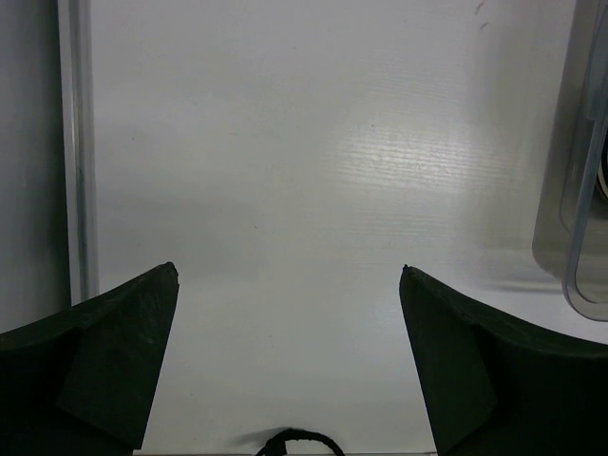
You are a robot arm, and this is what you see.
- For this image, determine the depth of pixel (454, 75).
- 0.357 m
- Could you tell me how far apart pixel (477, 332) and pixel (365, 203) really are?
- 0.293 m
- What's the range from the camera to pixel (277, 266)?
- 0.376 m
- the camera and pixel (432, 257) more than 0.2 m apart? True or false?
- True
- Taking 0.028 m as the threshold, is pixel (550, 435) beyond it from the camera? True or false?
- True
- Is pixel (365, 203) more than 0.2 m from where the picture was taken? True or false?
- True
